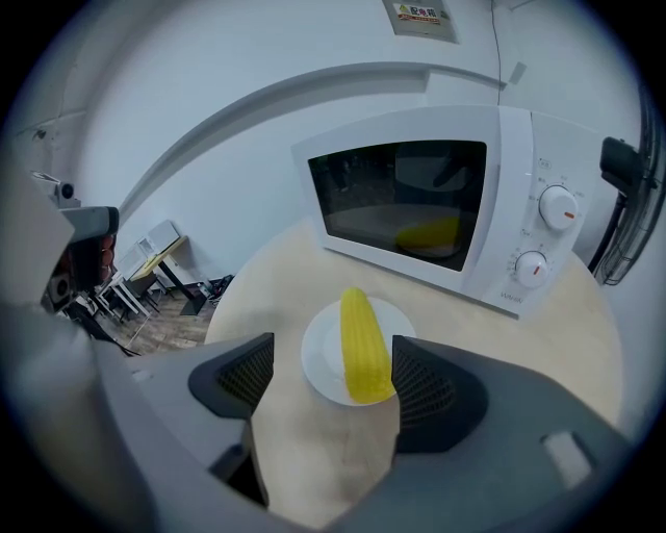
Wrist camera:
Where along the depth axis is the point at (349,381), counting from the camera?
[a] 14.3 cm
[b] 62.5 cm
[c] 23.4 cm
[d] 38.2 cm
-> a
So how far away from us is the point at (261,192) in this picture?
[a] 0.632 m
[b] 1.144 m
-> b
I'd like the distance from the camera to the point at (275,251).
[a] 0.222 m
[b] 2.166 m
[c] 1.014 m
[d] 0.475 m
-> d
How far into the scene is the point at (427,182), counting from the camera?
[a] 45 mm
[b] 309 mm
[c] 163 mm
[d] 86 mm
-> c
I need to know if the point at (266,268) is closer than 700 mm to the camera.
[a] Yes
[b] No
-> a
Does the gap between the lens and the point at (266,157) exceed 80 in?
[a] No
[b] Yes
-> a
